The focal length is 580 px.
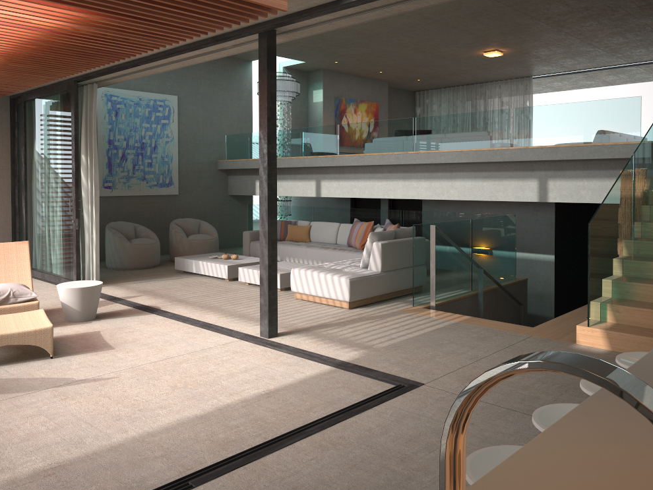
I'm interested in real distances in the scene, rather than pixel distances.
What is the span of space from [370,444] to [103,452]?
1.50 meters

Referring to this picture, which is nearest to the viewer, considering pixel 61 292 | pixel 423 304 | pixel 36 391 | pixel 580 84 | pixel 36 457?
pixel 36 457

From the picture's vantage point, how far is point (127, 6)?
4087 mm

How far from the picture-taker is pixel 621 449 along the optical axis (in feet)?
4.42

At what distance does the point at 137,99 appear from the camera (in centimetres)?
1123

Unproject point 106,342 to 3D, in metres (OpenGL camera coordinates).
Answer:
(-2.08, -0.92, -5.61)

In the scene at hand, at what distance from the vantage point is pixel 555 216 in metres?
9.73

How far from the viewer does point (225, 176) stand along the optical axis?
42.5 feet

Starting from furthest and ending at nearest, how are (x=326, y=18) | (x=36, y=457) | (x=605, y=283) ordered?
(x=605, y=283) → (x=326, y=18) → (x=36, y=457)

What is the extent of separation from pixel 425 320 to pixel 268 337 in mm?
1779

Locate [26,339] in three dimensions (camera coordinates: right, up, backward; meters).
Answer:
(-2.52, -0.79, -4.97)

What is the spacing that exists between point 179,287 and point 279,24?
14.7 ft

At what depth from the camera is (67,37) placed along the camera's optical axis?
4981 mm

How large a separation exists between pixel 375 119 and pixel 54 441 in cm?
1344

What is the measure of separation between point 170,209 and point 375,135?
471cm

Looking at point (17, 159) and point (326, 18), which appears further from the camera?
point (17, 159)

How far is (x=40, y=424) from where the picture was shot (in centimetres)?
376

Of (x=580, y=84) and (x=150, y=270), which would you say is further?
(x=580, y=84)

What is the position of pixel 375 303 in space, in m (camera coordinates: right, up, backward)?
(0.60, -0.71, -7.26)

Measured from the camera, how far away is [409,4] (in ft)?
15.2

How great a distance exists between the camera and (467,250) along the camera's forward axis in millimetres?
7914

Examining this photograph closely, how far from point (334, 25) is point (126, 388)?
356 centimetres

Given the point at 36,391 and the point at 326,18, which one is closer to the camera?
the point at 36,391
